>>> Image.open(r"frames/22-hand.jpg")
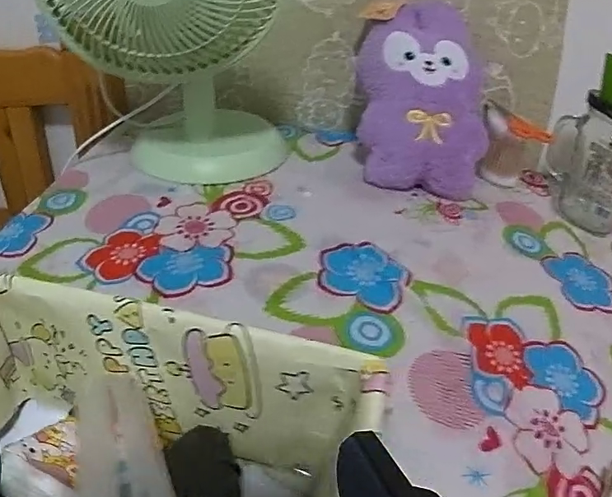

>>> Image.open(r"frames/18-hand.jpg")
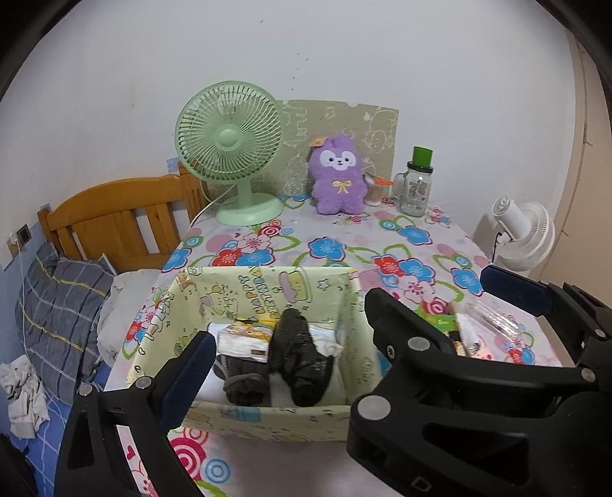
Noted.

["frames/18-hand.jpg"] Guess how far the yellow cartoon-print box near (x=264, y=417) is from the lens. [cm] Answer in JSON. {"estimate_cm": 12.4}
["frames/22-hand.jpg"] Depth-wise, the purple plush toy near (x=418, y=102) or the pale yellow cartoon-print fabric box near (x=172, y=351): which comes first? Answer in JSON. {"estimate": "pale yellow cartoon-print fabric box"}
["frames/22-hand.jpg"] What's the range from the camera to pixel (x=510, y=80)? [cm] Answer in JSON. {"estimate_cm": 57.4}
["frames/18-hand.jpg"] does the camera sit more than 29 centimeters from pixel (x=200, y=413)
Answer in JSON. {"estimate": false}
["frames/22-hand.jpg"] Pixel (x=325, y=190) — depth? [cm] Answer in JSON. {"estimate_cm": 49.9}
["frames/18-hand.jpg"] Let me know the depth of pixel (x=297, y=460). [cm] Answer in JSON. {"estimate_cm": 16.7}
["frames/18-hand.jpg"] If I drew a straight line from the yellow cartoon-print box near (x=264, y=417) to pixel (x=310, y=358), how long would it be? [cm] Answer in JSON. {"estimate_cm": 6.7}
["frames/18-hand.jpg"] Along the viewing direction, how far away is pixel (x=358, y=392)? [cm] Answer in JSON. {"estimate_cm": 16.9}
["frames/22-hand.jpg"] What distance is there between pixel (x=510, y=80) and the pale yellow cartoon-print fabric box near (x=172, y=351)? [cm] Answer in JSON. {"estimate_cm": 55.2}
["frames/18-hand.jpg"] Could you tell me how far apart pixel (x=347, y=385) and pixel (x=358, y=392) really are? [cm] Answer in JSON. {"estimate_cm": 3.1}
